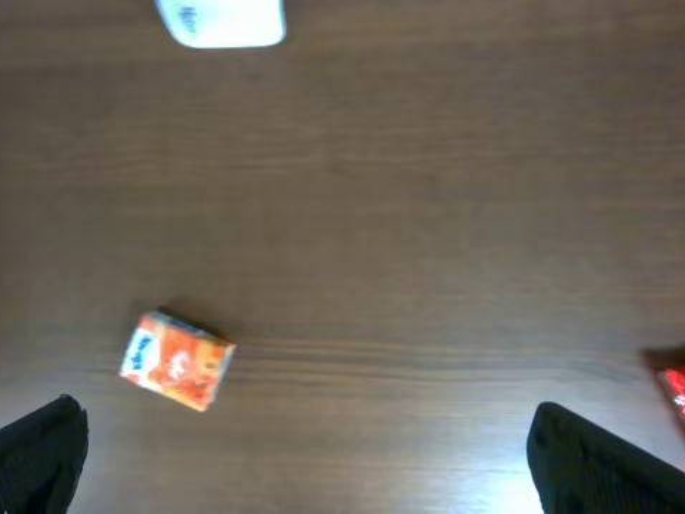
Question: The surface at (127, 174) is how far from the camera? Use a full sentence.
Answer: The z-distance from the camera to the surface at (127, 174) is 37.5 cm.

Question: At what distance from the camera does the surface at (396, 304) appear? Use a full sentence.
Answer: The distance from the camera to the surface at (396, 304) comes out to 37.5 cm.

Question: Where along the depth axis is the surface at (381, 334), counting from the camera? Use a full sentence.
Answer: The surface at (381, 334) lies at roughly 37.5 cm from the camera.

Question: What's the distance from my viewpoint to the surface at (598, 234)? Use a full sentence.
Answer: The surface at (598, 234) appears at a camera distance of 37.6 cm.

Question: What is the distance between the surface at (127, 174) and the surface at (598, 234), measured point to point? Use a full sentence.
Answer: The straight-line distance between the surface at (127, 174) and the surface at (598, 234) is 38.3 cm.

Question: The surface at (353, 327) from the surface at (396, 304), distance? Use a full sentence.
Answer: As the crow flies, the surface at (353, 327) to the surface at (396, 304) is 3.9 cm.

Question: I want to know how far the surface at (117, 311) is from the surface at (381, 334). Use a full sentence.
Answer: Between the surface at (117, 311) and the surface at (381, 334), the distance is 22.0 cm.

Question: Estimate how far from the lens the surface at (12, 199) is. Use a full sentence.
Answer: The surface at (12, 199) appears at a camera distance of 37.5 cm.

